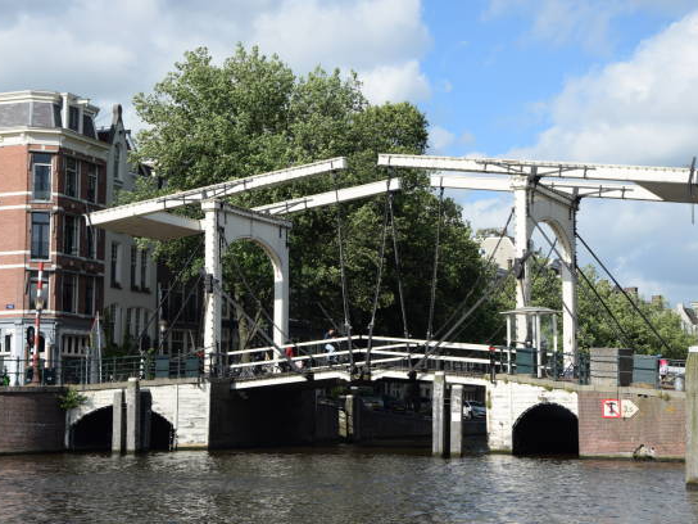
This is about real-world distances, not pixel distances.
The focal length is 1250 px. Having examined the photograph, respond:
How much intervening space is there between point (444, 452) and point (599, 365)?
5.02 meters

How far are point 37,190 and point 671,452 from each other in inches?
1019

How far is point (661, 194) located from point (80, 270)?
23.0 meters

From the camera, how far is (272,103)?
45.6m

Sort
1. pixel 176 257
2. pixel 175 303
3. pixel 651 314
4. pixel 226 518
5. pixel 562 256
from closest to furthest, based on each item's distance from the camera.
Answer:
1. pixel 226 518
2. pixel 562 256
3. pixel 176 257
4. pixel 175 303
5. pixel 651 314

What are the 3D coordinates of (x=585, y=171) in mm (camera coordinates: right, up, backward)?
(5777, 2208, -30565)

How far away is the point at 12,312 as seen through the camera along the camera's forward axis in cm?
4425

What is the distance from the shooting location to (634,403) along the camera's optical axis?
92.6ft

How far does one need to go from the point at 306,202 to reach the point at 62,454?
9902 millimetres

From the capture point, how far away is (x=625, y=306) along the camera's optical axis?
213 feet

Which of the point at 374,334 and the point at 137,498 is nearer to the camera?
the point at 137,498

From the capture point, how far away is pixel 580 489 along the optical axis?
23041 millimetres

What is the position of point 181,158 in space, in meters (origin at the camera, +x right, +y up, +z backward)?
(-5.86, 3.62, -43.94)

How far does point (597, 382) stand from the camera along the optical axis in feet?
95.4

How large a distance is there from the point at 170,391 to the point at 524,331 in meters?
9.83

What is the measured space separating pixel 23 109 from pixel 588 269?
107 feet

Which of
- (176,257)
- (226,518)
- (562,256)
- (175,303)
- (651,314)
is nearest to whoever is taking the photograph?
(226,518)

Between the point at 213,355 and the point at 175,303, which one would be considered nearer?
the point at 213,355

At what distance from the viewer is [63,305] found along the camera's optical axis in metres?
45.3

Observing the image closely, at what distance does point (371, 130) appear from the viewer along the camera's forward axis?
45.1 meters

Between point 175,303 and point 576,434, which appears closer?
point 576,434

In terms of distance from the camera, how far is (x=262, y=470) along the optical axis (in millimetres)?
27604

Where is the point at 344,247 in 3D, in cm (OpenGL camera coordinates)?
(-15, 50, -4231)
